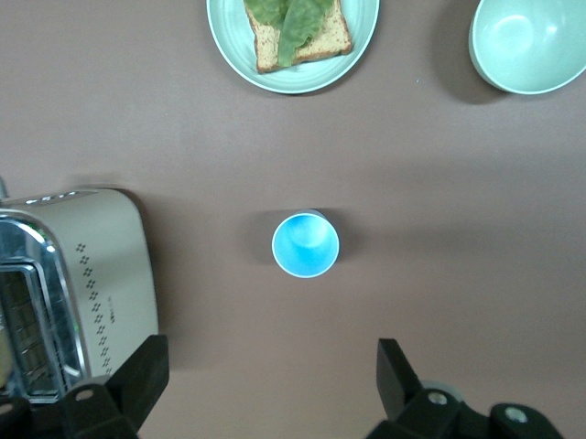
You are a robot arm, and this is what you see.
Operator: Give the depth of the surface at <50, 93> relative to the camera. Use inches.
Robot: 18
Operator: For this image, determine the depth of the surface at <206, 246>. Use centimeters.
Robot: 50
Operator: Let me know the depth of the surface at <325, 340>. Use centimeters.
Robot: 53
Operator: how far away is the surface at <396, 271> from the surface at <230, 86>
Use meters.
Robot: 0.33
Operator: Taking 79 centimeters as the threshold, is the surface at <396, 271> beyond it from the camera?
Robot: No
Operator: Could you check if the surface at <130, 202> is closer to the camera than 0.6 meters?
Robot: Yes
